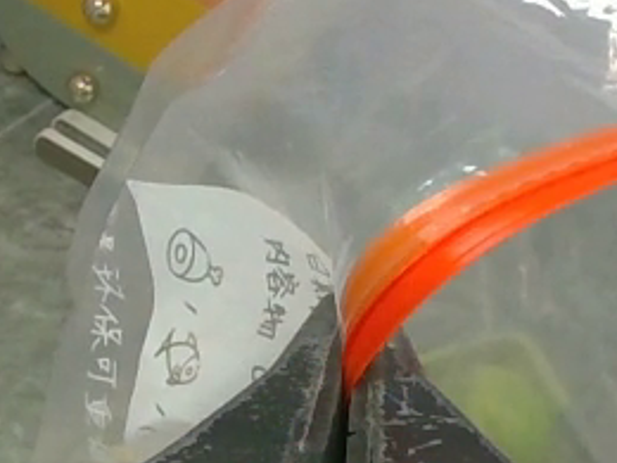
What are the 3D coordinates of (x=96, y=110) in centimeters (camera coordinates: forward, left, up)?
(70.4, 15.6, 9.0)

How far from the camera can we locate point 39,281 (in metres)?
0.647

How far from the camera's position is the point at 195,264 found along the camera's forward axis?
6.69 inches

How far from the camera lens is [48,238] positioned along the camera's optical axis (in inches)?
26.31

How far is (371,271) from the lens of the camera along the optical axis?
11.5 cm

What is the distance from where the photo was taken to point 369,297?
11.4 cm

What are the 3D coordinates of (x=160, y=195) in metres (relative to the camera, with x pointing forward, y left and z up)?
(0.176, 0.027, 0.007)

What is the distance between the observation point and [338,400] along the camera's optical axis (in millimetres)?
109

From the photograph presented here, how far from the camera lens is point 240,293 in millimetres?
165

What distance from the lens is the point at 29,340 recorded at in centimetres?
61.9

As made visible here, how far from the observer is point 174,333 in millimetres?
168

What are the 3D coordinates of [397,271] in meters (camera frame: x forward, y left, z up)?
(0.113, -0.011, -0.005)
